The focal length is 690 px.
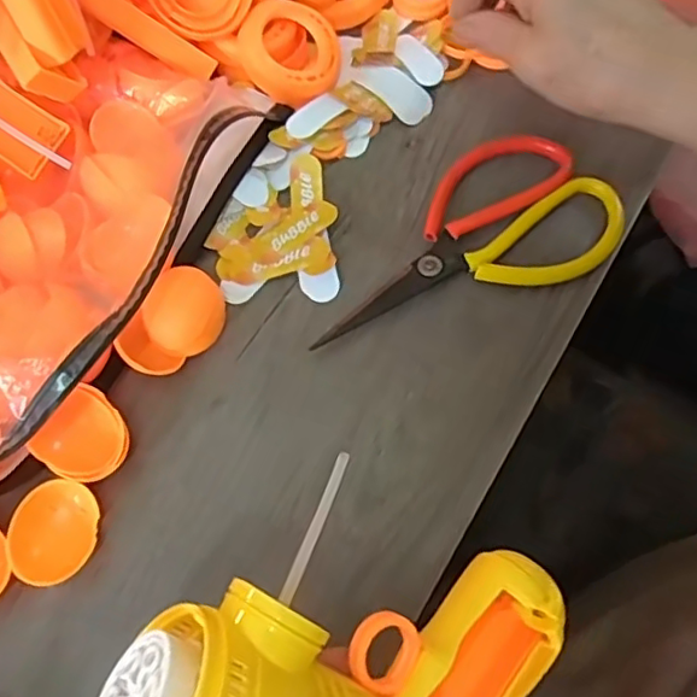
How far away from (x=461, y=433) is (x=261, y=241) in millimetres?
141

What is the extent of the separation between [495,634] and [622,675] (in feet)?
0.24

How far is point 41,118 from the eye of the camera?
13.27 inches

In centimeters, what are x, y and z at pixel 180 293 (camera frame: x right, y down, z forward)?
(-8.1, -2.6, 33.1)

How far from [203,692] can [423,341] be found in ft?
0.66

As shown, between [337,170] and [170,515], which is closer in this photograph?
[170,515]

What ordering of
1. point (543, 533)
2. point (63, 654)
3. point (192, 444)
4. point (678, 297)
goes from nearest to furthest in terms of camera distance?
point (63, 654) → point (192, 444) → point (543, 533) → point (678, 297)

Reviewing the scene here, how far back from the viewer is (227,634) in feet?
0.60

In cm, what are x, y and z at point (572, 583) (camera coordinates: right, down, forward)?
(12.5, 13.1, 38.8)

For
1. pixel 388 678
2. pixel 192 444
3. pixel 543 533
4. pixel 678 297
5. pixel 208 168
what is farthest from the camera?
pixel 678 297

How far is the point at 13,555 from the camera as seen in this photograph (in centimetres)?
27.9

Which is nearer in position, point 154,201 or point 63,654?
point 63,654

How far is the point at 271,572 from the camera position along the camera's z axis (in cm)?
29.0

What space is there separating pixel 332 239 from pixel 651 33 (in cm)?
17.1

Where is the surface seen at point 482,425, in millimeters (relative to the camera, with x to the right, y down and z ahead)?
(64, 37, 330)

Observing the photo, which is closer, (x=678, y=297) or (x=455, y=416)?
(x=455, y=416)

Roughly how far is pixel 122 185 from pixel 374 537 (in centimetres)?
20.3

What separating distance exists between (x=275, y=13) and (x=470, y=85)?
118 mm

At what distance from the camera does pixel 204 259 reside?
354mm

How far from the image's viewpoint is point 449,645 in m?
0.23

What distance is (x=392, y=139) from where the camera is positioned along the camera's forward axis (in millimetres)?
392

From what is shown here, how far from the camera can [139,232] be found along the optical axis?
317 mm

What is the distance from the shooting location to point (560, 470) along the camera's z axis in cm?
44.7
